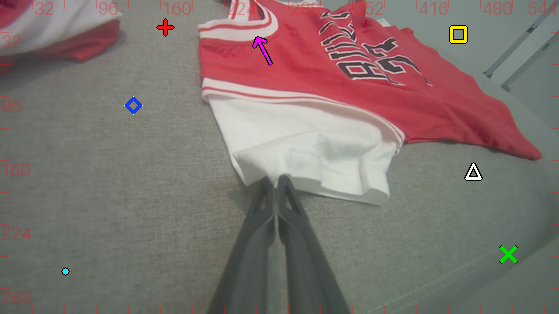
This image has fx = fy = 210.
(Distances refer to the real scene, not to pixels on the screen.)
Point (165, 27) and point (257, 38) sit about 86mm from each other.
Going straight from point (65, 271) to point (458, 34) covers 1286mm.
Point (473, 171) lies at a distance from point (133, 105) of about 294mm.
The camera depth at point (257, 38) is 201mm.
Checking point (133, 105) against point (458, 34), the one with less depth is point (133, 105).
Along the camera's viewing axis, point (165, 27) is 197mm out.
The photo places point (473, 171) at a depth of 203mm.
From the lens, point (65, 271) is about 85mm away.
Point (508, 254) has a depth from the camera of 179mm.
